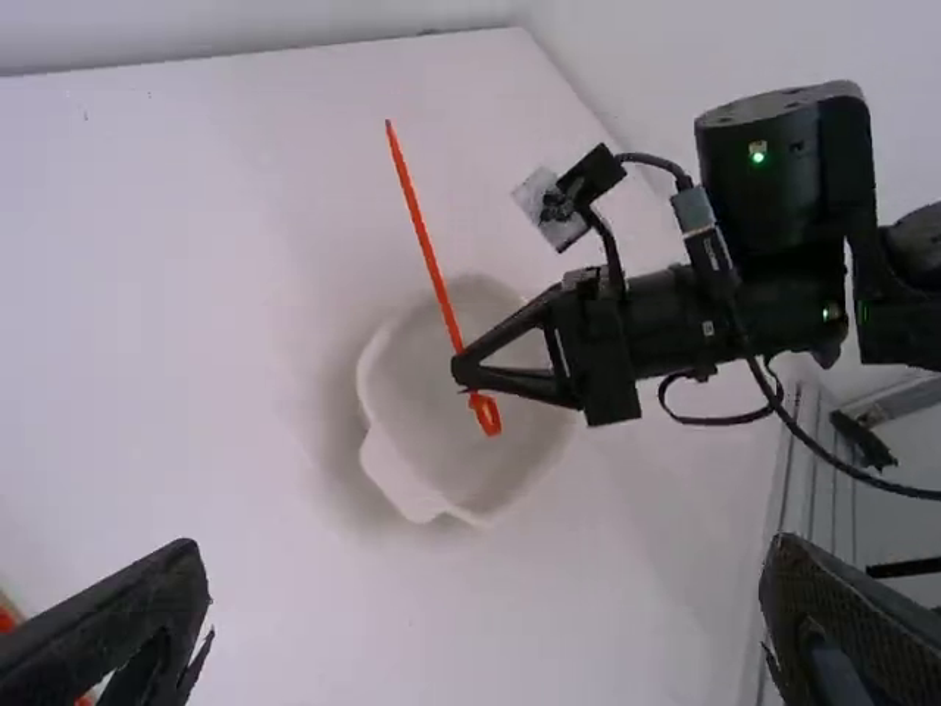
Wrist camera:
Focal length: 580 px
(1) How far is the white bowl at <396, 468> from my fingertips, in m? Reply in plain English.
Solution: 0.236 m in a straight line.
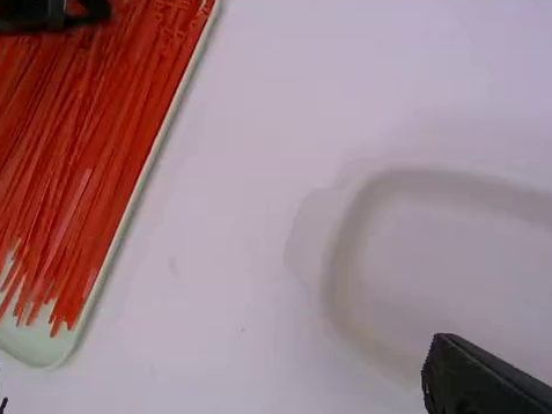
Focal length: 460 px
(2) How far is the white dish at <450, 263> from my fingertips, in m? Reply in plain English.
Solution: 0.268 m in a straight line.
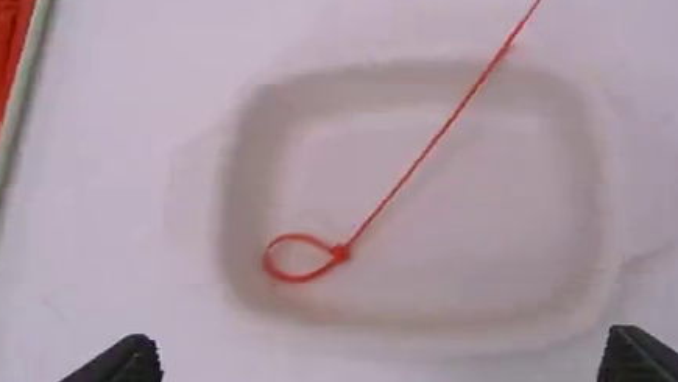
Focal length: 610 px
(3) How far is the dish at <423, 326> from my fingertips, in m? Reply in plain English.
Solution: 0.205 m in a straight line.
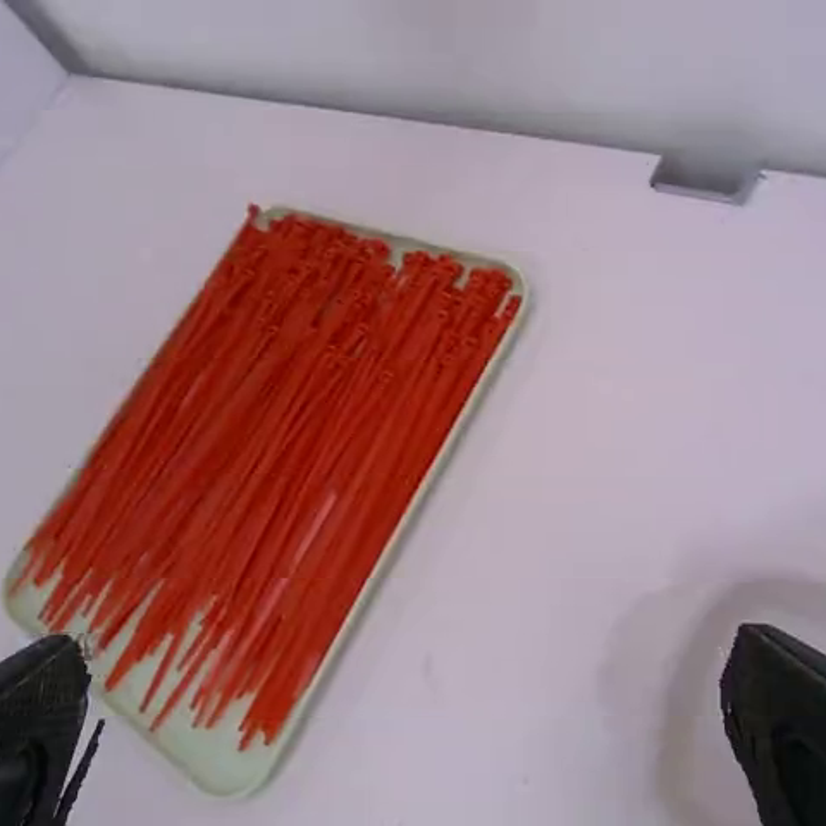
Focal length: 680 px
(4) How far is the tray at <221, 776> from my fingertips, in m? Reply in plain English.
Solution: 0.352 m in a straight line.
